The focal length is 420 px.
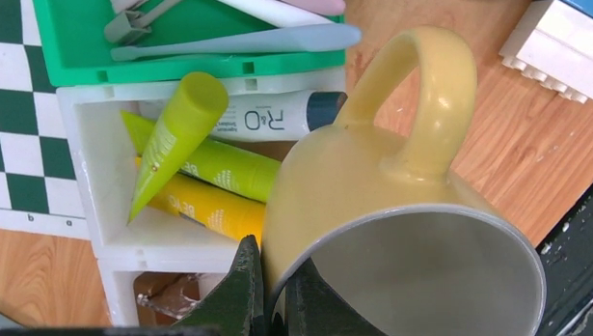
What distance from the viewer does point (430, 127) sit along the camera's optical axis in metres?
0.100

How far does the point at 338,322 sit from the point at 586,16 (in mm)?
285

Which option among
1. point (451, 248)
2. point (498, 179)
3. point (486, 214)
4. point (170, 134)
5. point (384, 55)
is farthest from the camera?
point (498, 179)

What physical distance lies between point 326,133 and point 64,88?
191mm

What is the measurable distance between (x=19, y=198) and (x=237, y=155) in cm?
23.5

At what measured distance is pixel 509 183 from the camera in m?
0.335

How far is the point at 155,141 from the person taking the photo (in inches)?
9.83

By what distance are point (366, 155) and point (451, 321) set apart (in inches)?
2.80

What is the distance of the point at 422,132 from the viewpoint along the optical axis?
0.332 ft

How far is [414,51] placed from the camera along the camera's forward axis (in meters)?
0.111

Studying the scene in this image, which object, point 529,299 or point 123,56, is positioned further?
point 123,56

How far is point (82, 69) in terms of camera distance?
247mm

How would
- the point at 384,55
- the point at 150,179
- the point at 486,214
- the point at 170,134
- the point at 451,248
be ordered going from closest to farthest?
the point at 486,214, the point at 384,55, the point at 451,248, the point at 170,134, the point at 150,179

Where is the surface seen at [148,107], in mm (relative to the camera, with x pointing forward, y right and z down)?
(319, -113, -46)

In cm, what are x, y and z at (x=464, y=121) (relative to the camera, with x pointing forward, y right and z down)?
(9.9, 3.9, -1.1)

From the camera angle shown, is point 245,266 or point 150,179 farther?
point 150,179

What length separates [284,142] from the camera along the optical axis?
0.295 m

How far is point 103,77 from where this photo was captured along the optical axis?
247 millimetres

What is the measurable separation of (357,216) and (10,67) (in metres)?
0.350

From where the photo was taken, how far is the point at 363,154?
0.123 meters

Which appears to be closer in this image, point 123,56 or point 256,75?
point 256,75

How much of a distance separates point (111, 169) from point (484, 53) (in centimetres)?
28.0

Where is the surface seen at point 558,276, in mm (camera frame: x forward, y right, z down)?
(356, 224, 93)
